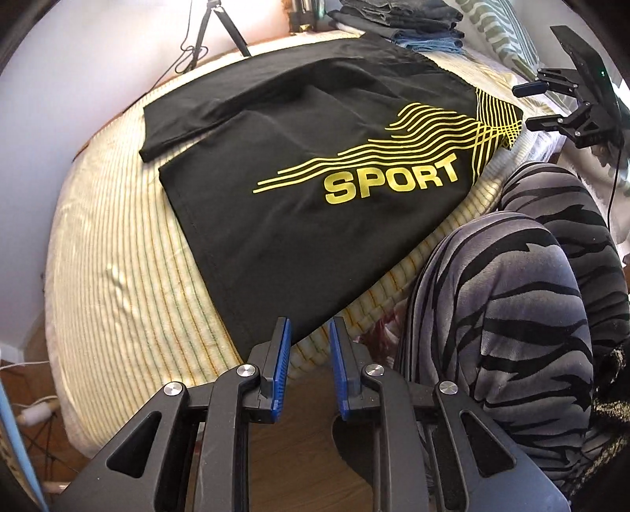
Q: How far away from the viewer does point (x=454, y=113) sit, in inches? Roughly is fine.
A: 7 inches
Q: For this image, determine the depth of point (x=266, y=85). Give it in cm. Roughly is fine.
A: 21 centimetres
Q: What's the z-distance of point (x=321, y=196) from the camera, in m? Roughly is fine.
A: 0.16 metres
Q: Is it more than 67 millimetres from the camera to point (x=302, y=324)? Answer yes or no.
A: yes
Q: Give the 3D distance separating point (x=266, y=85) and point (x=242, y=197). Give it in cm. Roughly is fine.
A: 15 centimetres
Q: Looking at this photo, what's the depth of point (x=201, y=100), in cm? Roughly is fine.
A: 24 centimetres
